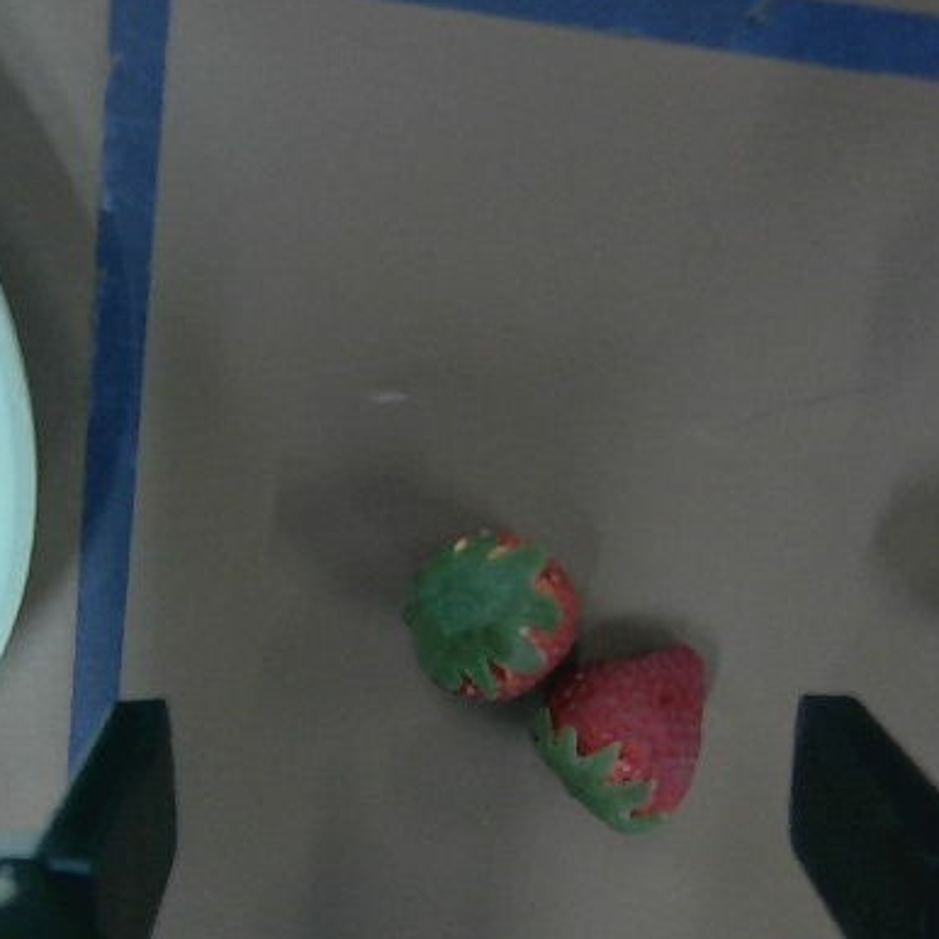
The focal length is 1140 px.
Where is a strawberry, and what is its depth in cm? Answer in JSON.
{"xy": [619, 723], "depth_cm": 20.5}
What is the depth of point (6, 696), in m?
0.236
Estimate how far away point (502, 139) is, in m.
0.192
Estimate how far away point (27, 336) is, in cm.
20.6
